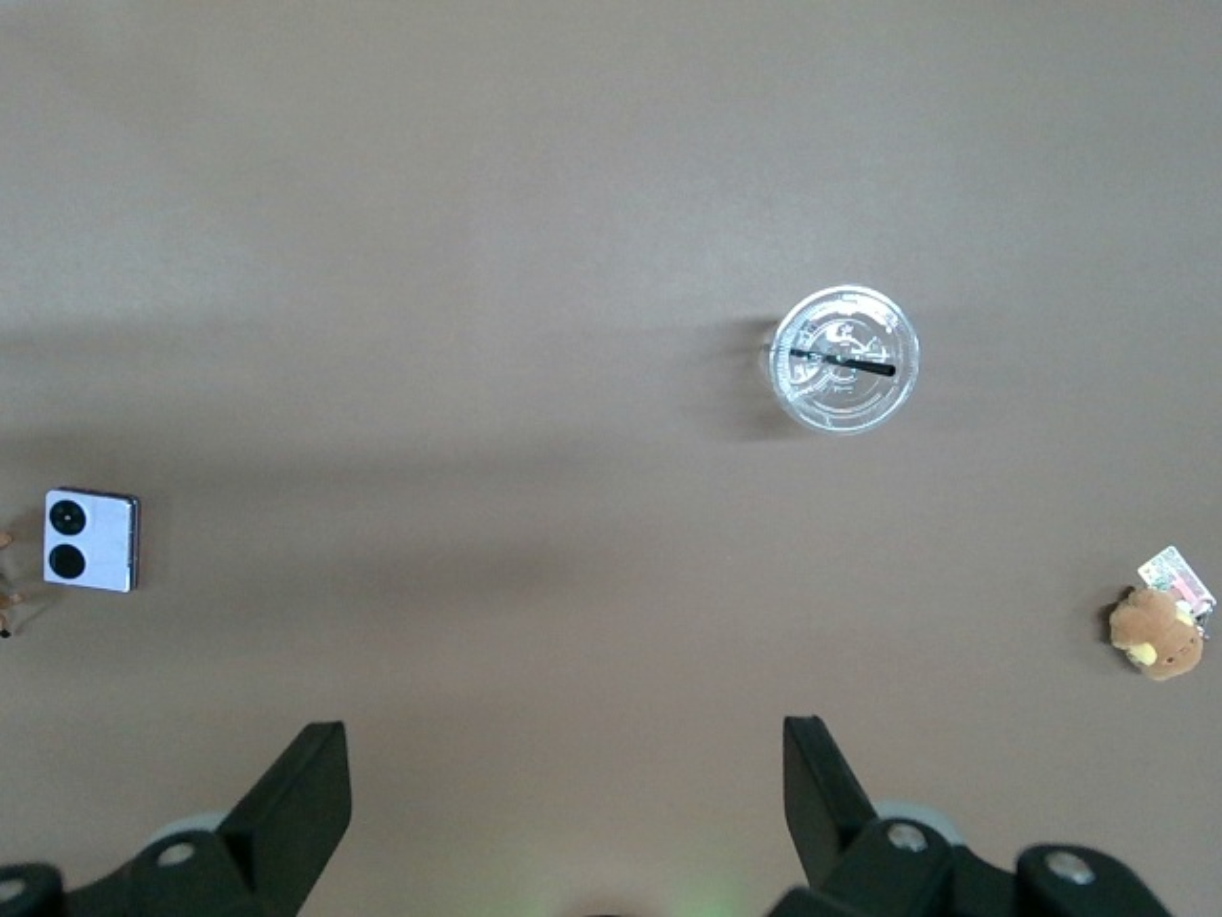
Prompt: How far is the phone from me, looking through this camera?
Response: About 0.645 metres.

Prompt: Edge to edge, how wide is the phone?
Response: Approximately 0.083 metres.

